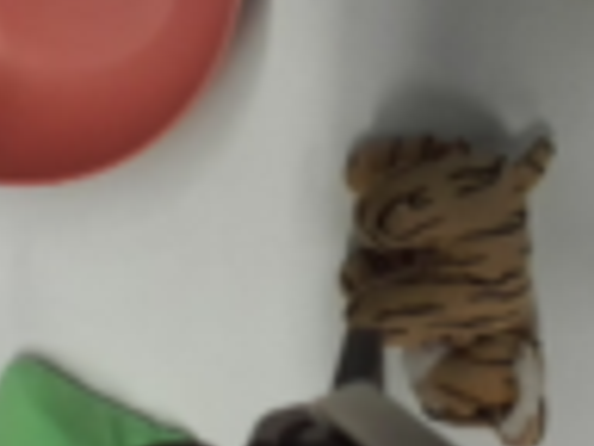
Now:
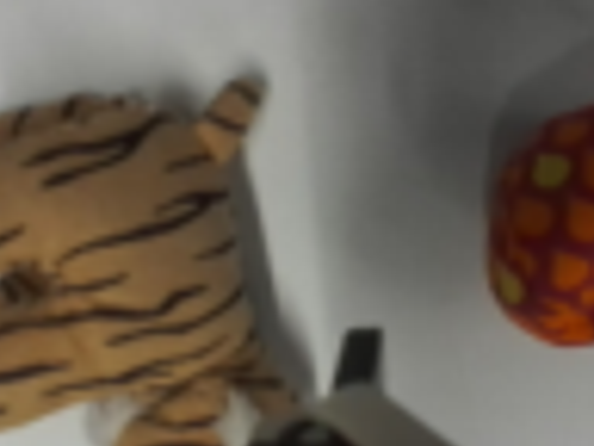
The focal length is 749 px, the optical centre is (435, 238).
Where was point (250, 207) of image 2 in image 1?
[530, 226]
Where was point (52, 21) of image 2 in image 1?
[418, 83]
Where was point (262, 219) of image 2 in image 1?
[528, 233]
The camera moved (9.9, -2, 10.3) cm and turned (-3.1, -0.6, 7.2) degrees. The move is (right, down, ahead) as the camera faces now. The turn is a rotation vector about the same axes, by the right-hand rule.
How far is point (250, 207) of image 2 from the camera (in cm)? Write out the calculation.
In image 1: (530, 226)
Lens distortion: small
With the camera's turn undone = (530, 226) rotated by (3.1, 0.6, -7.2) degrees = (533, 173)
Shift in x = 533 - 250 = 283 px
Pixels from centre = 533 - 435 = 98 px
Depth = (focal length * move right - pixels from centre * move ahead) / shift = (749 * 9.9 - 98 * 10.3) / 283 = (7415.1 - 1009.4) / 283 = 6405.7 / 283 = 22.6 cm
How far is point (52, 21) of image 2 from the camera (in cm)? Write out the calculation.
In image 1: (418, 83)
Lens distortion: small
With the camera's turn undone = (418, 83) rotated by (3.1, 0.6, -7.2) degrees = (404, 43)
Shift in x = 404 - 52 = 352 px
Pixels from centre = 404 - 435 = -31 px
Depth = (focal length * move right - pixels from centre * move ahead) / shift = (749 * 9.9 - (-31) * 10.3) / 352 = (7415.1 - (-319.3)) / 352 = 7734.4 / 352 = 22.0 cm
